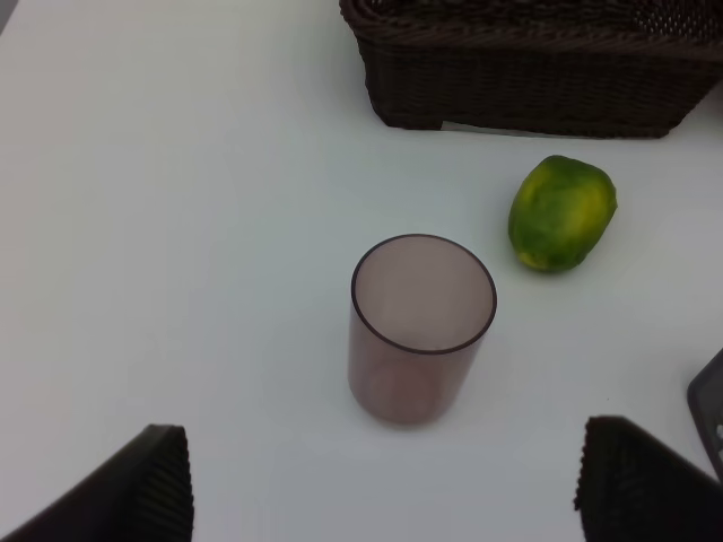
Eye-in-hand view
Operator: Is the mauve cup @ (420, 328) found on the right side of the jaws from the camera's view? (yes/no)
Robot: Yes.
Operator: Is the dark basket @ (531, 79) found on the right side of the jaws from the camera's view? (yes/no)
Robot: Yes.
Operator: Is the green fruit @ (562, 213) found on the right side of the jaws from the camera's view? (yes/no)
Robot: Yes.
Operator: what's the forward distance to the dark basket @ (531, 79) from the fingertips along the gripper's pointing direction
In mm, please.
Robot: 401 mm.
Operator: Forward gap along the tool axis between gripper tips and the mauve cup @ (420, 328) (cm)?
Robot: 24.2 cm.
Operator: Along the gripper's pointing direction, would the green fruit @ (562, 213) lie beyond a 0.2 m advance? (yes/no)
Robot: Yes.
